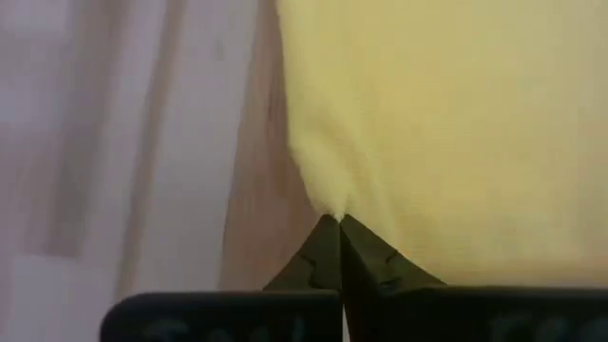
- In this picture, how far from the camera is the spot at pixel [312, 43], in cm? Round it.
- 14 cm.
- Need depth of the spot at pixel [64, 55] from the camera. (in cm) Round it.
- 14 cm.
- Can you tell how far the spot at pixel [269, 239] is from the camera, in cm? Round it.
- 13 cm.
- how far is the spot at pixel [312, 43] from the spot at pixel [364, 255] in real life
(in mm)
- 101 mm.
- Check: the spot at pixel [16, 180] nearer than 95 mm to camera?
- No.
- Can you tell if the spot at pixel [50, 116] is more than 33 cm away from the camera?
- No.
